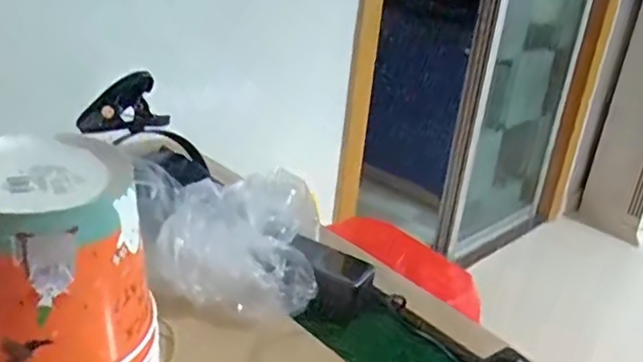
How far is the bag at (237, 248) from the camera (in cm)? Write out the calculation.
Edges: (146, 263), (310, 264)
Actual span: about 18.1 cm
Span in the image = sqrt((310 - 146)^2 + (264 - 263)^2) = 164 px
Focal length: about 640 px
Depth = focal length * actual span / span in the image = 640 * 18.1 / 164 = 70.6 cm
